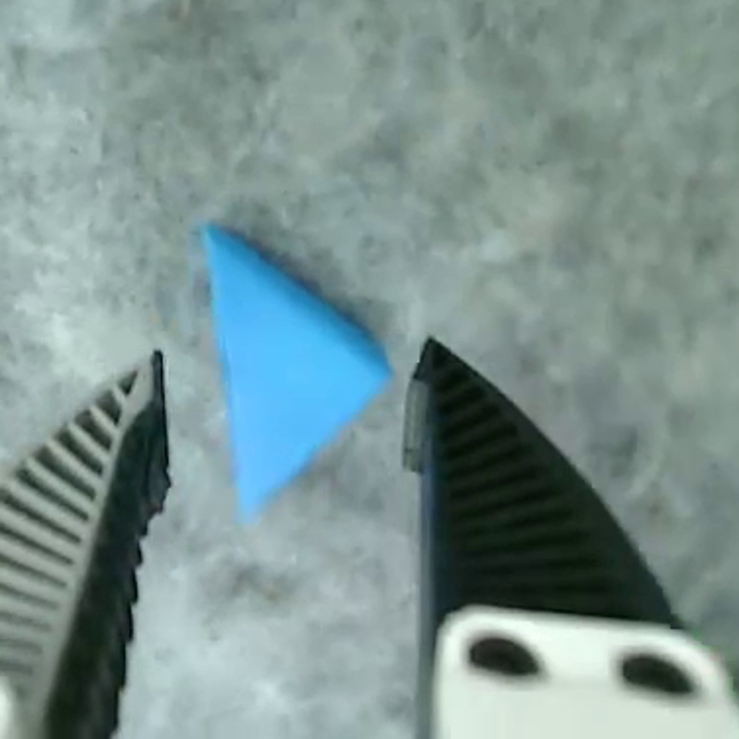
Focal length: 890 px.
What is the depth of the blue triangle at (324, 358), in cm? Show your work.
Physical size ≈ 2.3 cm
Edges: (221, 373), (382, 351)
Apparent size = √((382 − 221)² + (373 − 351)²) = 162 px
Distance from the camera = focal length × physical size / apparent size = 890 × 2.3 / 162 = 12.6 cm
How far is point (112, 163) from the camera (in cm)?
11.8
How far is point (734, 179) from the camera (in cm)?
12.6
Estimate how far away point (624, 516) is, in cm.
14.9
